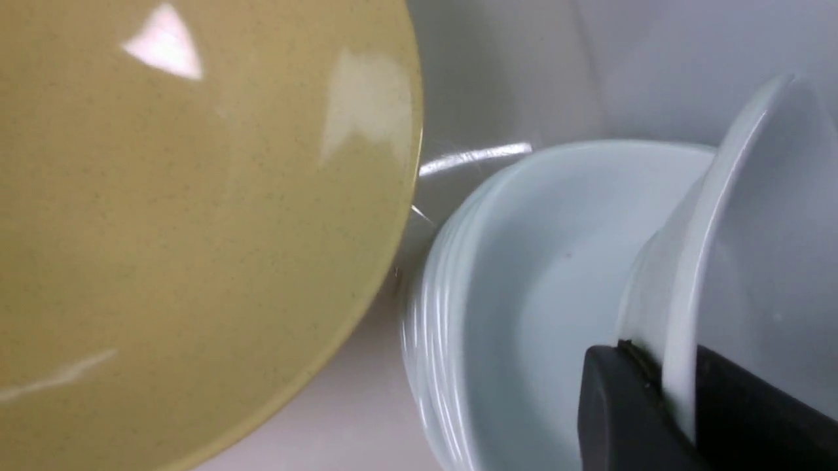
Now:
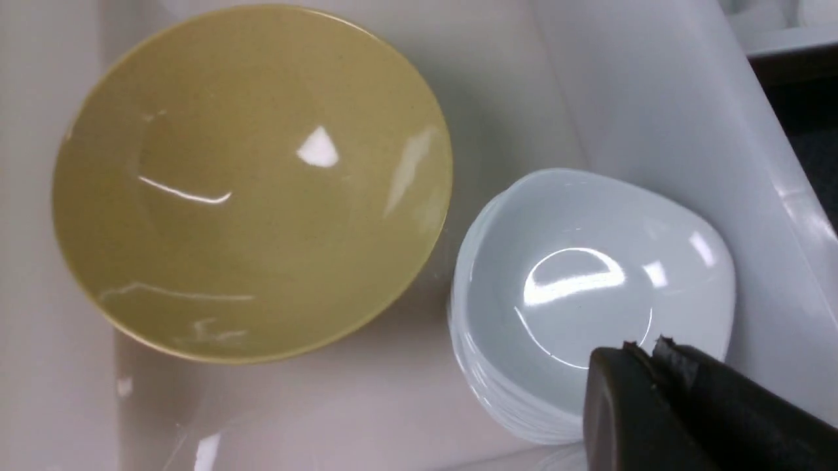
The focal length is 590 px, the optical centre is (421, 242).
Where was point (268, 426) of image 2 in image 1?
out of view
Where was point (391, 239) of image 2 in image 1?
[302, 216]
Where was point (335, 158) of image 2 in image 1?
[198, 59]
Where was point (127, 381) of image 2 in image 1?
out of view
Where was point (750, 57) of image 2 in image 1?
out of view
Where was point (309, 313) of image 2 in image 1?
[162, 350]
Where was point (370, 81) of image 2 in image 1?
out of view
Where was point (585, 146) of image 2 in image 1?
[587, 52]
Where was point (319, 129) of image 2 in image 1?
[164, 8]
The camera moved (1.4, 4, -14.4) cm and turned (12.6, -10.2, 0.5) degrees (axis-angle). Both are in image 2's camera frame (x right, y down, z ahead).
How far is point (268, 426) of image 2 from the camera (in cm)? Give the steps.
Same point in image 1: out of view, so can't triangulate
Depth by eye ≈ 36.3 cm
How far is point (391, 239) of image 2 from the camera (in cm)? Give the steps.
Same point in image 1: (302, 216)
Lens distortion: small
Without the rotation = (302, 216) rotated by (-12.6, 10.2, -0.5) degrees = (408, 347)
Shift in y = 347 - 239 = 108 px
Pixels from centre = 347 - 242 = 105 px
Depth = (focal length · move down - pixels from centre · move ahead) / shift = (590 · 4 - 105 · (-14.4)) / 108 = (2360 - (-1512)) / 108 = 3872 / 108 = 35.9 cm
